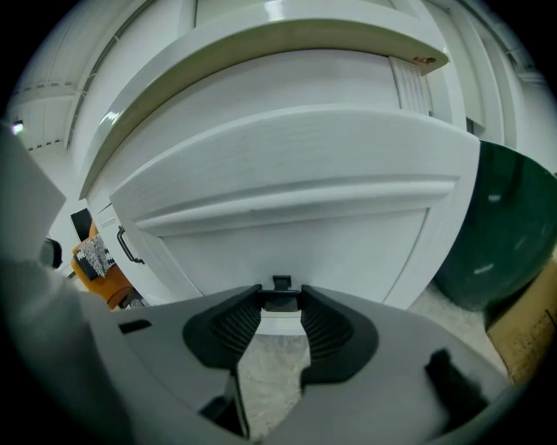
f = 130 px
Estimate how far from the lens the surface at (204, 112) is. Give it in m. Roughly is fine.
0.12
